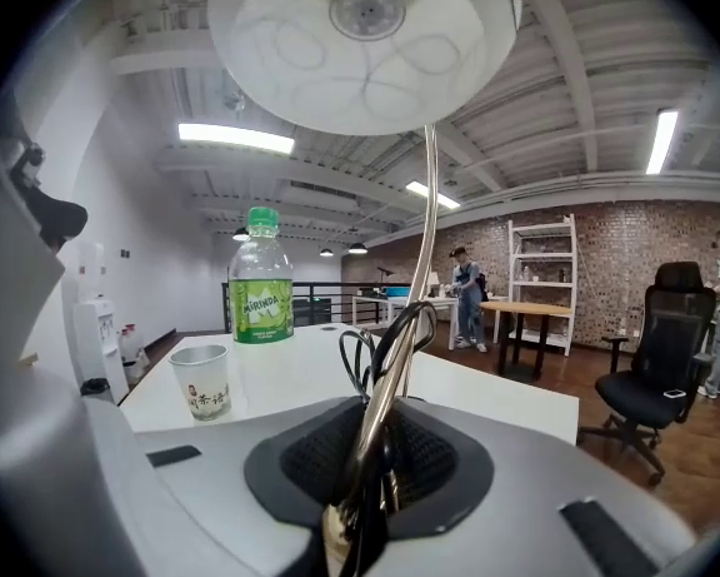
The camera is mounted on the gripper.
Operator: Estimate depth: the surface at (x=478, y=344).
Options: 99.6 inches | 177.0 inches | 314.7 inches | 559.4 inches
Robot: 99.6 inches
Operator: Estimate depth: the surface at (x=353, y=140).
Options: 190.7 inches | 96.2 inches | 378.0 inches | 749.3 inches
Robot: 96.2 inches
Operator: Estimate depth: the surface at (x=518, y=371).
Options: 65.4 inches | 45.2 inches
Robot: 65.4 inches
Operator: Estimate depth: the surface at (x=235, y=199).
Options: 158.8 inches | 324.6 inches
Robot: 158.8 inches
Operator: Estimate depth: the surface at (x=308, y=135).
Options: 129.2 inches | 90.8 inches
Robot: 90.8 inches
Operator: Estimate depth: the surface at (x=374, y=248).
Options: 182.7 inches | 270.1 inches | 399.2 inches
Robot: 270.1 inches
